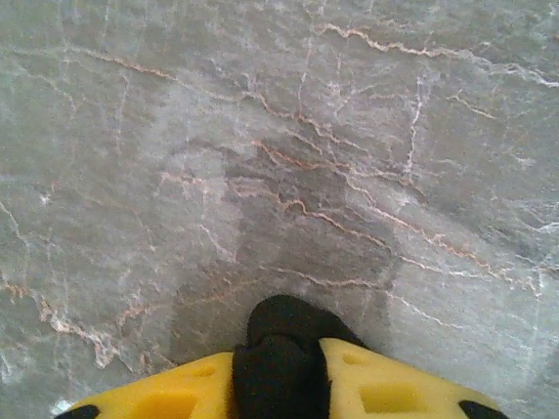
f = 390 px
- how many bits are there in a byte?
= eight bits
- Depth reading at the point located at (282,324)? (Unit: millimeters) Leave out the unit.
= 86
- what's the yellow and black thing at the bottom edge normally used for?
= it looks like a gripper, which is used for grabbing and holding things.
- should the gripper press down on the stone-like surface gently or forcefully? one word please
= gently
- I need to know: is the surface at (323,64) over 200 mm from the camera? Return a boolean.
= False
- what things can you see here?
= a veined grey stone-like surface and a yellow and black gripper
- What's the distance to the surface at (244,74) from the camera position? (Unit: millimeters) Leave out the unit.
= 89
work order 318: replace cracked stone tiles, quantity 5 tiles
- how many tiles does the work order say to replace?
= 5 tiles
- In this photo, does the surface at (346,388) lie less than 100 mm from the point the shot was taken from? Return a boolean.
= True
